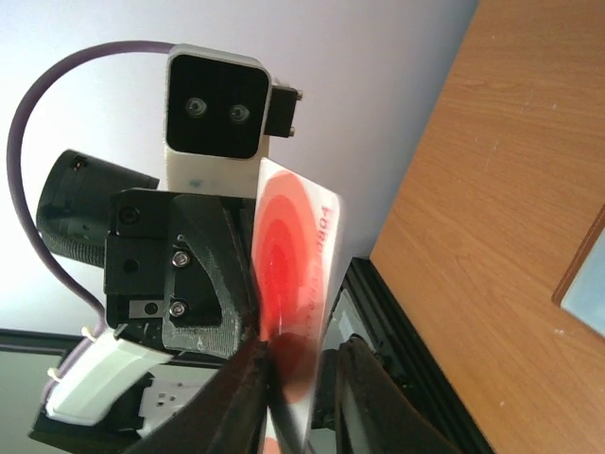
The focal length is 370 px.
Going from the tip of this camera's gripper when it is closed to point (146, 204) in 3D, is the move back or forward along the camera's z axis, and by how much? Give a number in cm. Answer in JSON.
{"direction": "forward", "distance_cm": 6.2}

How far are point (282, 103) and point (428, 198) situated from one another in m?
0.416

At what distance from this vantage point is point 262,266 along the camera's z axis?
0.344ft

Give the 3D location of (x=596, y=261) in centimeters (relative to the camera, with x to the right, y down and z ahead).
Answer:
(23.0, 2.8, 28.5)

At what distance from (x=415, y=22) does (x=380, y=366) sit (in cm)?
63.6

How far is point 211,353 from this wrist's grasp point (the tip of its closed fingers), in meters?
0.042

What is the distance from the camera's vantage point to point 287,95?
16.6 centimetres

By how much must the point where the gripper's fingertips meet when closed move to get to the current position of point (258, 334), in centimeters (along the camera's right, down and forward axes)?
(-1.3, -0.3, 0.5)

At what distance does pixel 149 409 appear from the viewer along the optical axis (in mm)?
423

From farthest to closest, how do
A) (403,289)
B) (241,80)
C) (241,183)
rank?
(403,289) > (241,183) > (241,80)

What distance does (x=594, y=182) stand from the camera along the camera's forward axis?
0.310m

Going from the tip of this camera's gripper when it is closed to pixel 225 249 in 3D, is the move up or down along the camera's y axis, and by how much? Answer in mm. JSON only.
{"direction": "up", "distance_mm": 25}

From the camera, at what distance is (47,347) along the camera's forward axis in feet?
2.349

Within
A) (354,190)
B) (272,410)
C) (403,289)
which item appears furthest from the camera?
(354,190)

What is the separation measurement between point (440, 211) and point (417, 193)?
0.072m

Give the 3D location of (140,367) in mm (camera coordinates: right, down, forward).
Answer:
(-144, 127, 327)

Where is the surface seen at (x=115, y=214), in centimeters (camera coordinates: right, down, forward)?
(-7.9, -0.5, 15.7)

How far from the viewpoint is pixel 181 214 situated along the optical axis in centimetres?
14.2

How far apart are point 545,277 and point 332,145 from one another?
0.404m

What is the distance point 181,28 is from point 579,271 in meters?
0.570

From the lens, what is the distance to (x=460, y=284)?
438mm

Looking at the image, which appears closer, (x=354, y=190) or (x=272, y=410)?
(x=272, y=410)

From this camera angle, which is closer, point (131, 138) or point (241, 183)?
point (241, 183)

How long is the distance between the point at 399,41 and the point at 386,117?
0.396 ft

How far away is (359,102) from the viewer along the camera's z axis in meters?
0.623

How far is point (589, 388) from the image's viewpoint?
28.2cm

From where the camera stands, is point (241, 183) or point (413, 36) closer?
point (241, 183)
